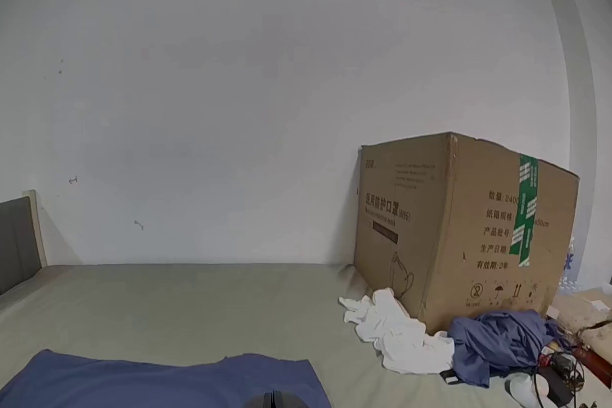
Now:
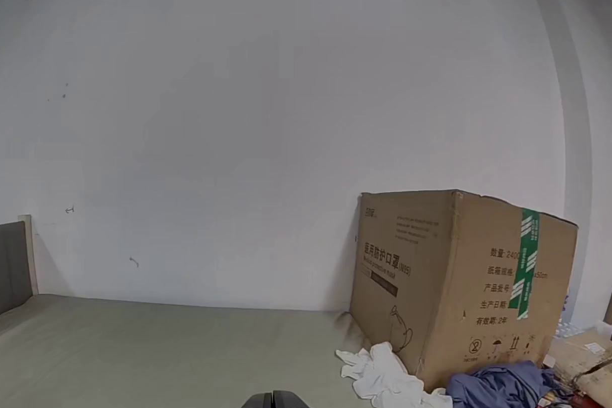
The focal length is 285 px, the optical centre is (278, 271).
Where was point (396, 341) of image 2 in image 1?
[398, 287]
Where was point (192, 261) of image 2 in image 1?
[195, 220]
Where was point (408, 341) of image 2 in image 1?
[409, 285]
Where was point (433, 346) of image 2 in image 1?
[434, 288]
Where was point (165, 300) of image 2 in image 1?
[171, 261]
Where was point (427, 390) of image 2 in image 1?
[429, 332]
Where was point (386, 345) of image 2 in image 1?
[388, 290]
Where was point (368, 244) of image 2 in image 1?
[369, 195]
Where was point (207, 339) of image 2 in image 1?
[212, 292]
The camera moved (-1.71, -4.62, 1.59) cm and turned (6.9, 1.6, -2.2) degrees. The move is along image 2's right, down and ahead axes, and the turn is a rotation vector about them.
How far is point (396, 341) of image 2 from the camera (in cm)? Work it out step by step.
In image 1: (398, 287)
Lens distortion: too large to triangulate
Depth by eye ≈ 73.6 cm
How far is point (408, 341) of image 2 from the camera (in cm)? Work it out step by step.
In image 1: (409, 285)
Lens distortion: too large to triangulate
Depth by eye ≈ 67.2 cm
